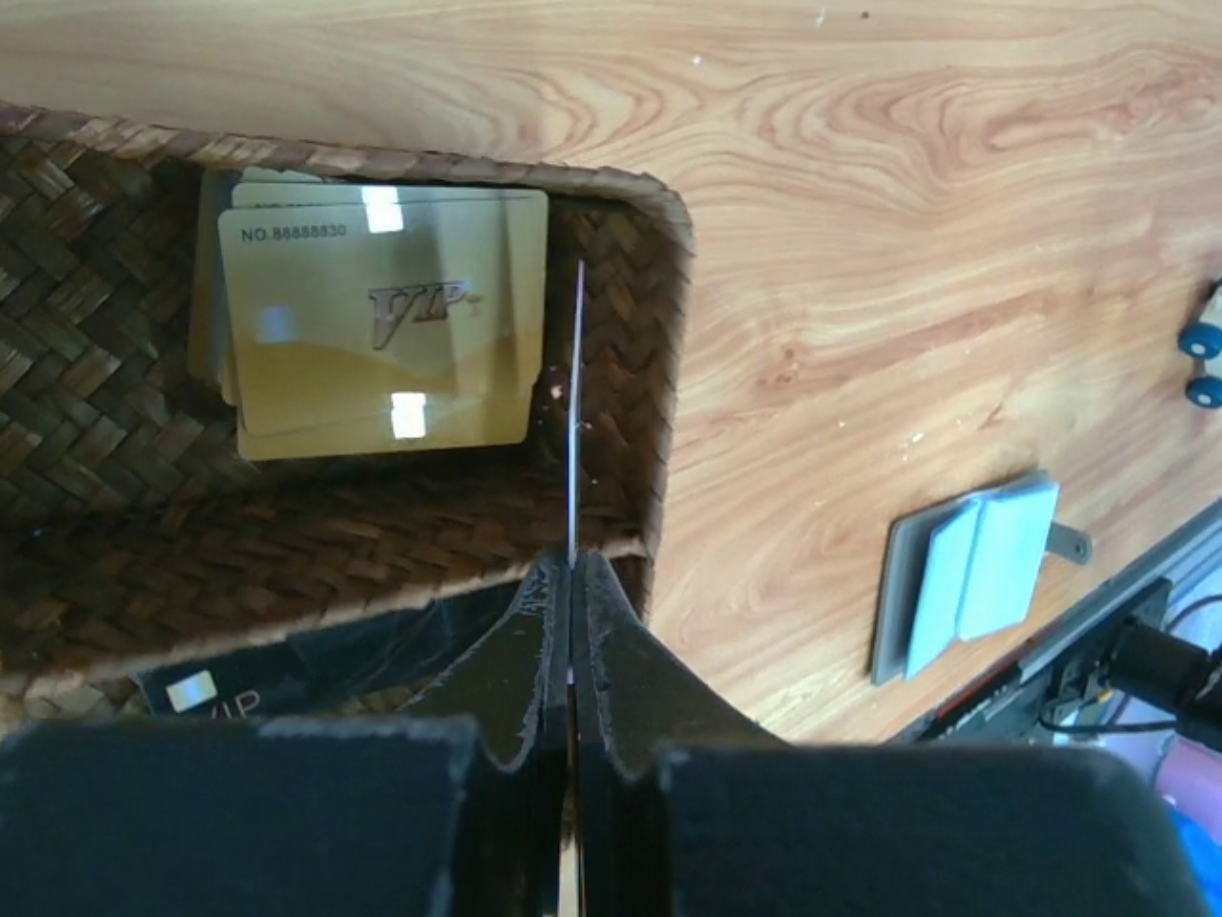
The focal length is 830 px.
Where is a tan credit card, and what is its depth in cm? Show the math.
Position in the image: (382, 295)
Edge pixels: (229, 323), (542, 305)
Size in the image = sqrt((542 - 229)^2 + (323 - 305)^2) = 314 px
Actual size ≈ 8.6 cm
Distance from the camera = focal length * actual size / size in the image = 830 * 8.6 / 314 = 22.7 cm
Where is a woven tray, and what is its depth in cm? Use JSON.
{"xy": [62, 516], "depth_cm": 20.7}
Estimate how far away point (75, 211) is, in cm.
19.0
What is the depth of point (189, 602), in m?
0.173
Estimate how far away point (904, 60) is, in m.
0.343
